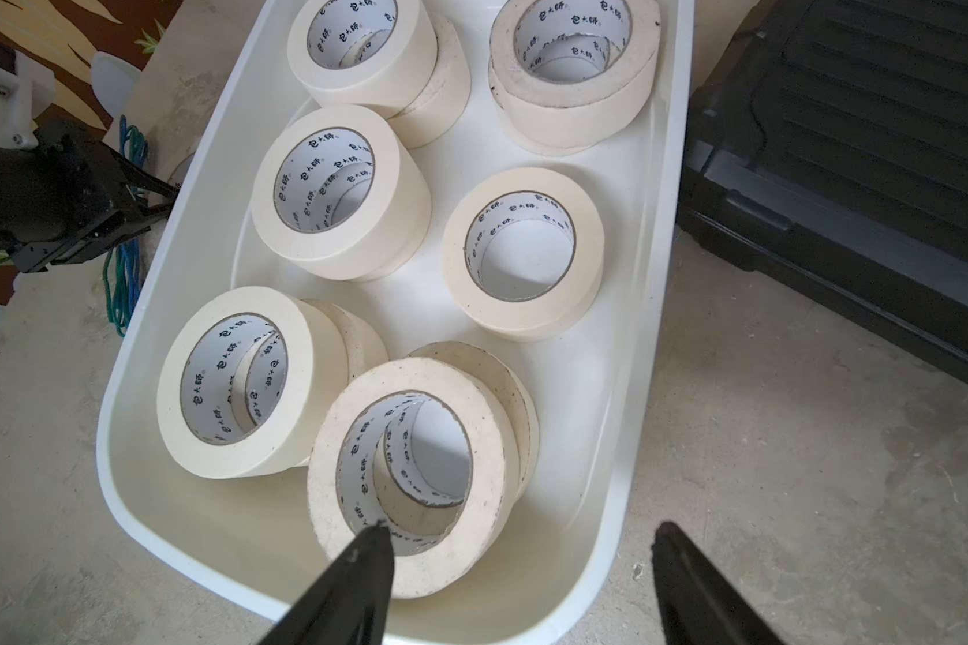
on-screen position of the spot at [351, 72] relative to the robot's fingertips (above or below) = Above.
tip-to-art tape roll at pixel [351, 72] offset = Left: 12.9 centimetres, then up: 11.7 centimetres, then forward: 28.3 centimetres.
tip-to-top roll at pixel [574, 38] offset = Right: 4.4 centimetres, then up: 14.1 centimetres, then forward: 31.4 centimetres.
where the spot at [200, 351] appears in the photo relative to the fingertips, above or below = Above.
